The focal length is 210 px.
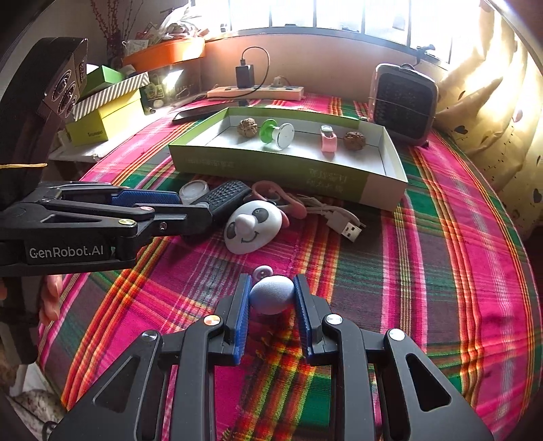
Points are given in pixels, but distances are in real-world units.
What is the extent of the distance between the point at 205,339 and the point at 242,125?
0.261 m

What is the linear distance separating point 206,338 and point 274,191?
129 millimetres

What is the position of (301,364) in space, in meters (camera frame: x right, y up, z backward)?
(0.018, -0.076, -0.098)

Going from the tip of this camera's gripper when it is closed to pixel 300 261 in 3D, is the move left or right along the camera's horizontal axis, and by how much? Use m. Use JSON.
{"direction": "right", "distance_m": 0.020}

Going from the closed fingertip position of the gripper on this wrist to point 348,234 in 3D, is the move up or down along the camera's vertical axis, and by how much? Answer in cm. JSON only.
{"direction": "up", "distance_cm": 3.1}

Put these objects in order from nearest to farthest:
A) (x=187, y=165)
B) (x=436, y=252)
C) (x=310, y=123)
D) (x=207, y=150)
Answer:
(x=436, y=252)
(x=207, y=150)
(x=187, y=165)
(x=310, y=123)

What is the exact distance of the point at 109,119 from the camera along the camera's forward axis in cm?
34.9

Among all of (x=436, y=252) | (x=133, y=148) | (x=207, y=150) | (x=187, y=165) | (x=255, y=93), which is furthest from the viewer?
(x=255, y=93)

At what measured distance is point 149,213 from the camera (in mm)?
91

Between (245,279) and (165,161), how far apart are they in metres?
0.227

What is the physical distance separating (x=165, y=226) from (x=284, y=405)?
0.117 m

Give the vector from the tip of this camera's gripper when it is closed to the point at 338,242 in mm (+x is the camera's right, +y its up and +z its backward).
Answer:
(51, 25, -25)

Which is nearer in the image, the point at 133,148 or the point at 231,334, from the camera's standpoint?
the point at 231,334

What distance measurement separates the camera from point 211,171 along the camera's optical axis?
207 mm

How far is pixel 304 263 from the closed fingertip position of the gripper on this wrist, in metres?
0.030

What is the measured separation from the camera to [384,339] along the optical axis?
6.4 centimetres

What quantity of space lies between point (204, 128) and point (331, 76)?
0.467 metres

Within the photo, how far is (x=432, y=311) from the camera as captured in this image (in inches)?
4.29

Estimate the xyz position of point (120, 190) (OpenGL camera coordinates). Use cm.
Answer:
(-11.3, 2.9, -12.8)

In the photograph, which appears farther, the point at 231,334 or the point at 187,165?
the point at 187,165

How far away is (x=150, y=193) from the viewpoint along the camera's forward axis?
143 mm

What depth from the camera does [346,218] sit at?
6.01 inches

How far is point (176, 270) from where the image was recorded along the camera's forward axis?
0.463 ft

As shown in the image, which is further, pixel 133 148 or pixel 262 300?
pixel 133 148

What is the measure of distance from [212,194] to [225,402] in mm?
147

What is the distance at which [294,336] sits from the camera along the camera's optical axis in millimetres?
110

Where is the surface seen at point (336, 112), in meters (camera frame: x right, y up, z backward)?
(0.141, 0.244, -0.379)
